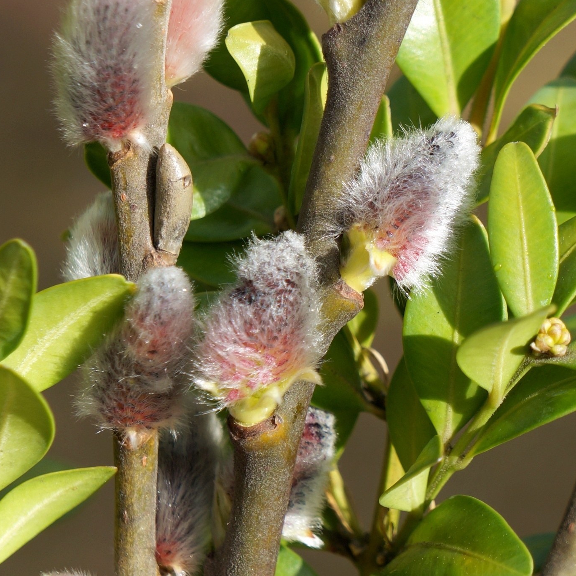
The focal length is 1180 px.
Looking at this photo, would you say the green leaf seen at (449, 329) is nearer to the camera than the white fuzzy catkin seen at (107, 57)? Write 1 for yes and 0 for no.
0
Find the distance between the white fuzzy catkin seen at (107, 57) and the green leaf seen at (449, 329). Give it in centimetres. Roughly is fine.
approximately 5 centimetres
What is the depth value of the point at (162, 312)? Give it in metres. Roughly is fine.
approximately 0.11 metres
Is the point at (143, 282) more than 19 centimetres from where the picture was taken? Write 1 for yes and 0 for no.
0
